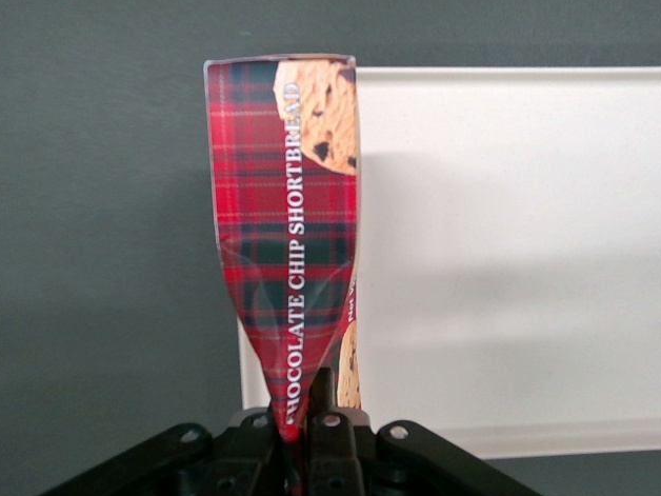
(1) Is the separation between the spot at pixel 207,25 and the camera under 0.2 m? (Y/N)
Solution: N.
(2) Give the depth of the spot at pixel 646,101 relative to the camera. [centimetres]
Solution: Roughly 27.8 cm.
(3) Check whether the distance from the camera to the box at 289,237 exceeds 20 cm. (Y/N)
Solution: N.
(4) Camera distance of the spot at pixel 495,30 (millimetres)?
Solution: Roughly 269 mm.
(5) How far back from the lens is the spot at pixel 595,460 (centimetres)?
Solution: Roughly 31.2 cm.
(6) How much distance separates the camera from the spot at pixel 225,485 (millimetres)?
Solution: Roughly 84 mm.
